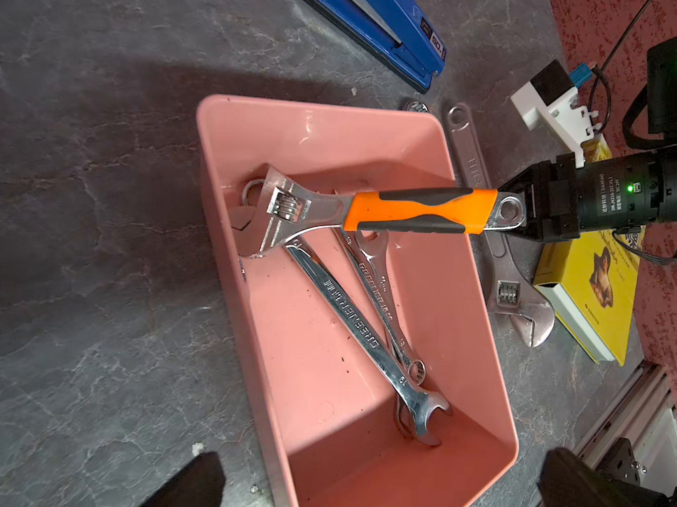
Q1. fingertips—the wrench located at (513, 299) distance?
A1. 0.304 metres

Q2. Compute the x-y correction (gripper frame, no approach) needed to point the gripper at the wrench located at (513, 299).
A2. right: 0.142 metres, down: 0.096 metres

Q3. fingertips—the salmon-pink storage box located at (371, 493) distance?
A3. 0.159 metres

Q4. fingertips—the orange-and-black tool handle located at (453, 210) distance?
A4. 0.160 metres

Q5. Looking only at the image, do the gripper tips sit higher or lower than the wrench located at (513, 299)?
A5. lower

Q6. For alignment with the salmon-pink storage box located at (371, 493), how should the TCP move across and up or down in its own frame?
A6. left: 0.008 metres, down: 0.138 metres

